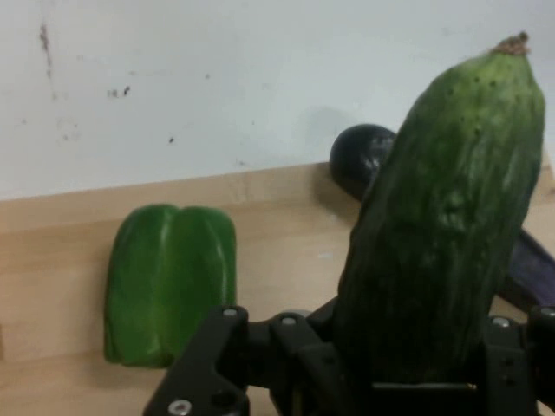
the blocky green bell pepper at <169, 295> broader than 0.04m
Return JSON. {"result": true}
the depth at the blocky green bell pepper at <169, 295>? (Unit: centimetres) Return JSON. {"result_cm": 24.2}
